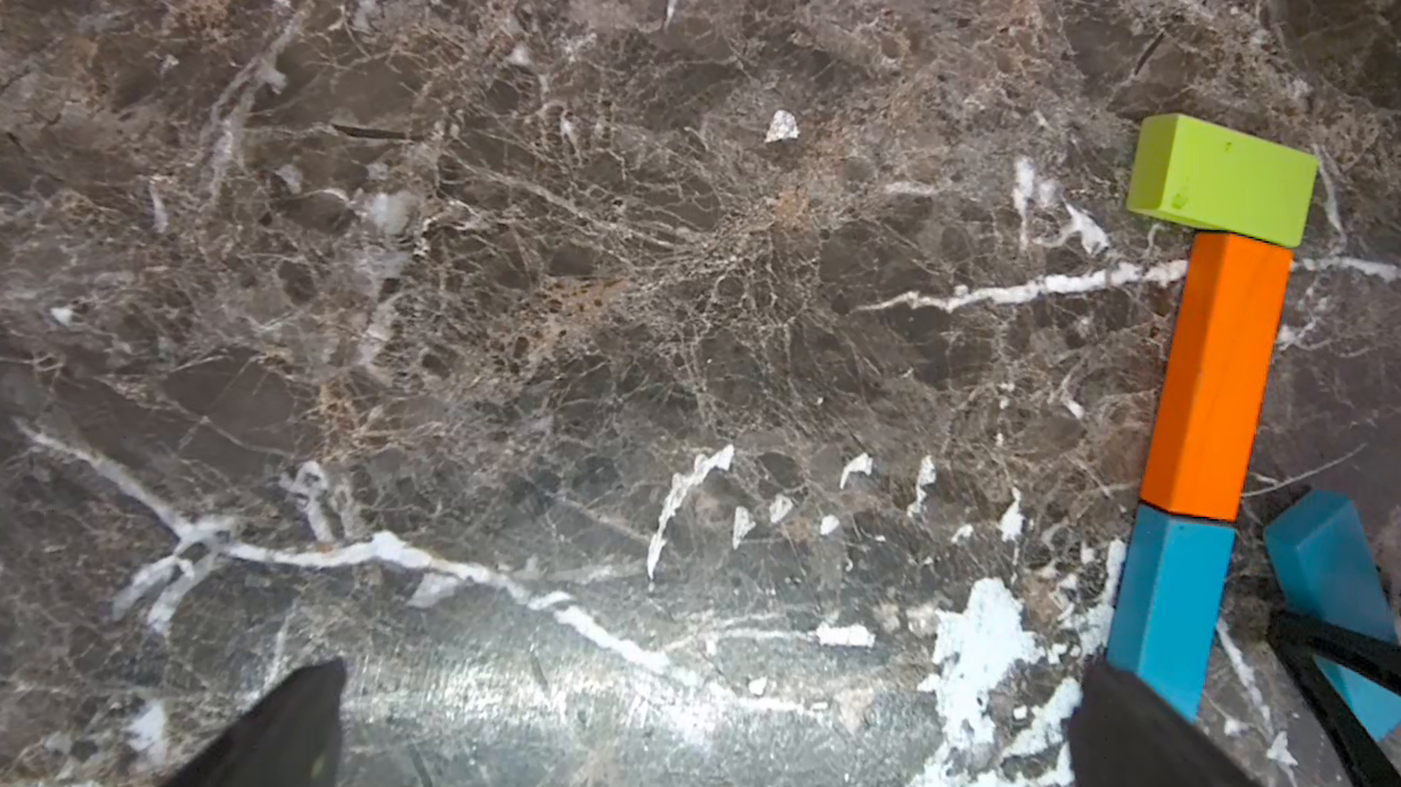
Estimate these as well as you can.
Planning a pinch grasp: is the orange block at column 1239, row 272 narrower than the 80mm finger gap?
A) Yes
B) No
A)
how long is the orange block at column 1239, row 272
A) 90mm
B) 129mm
A)
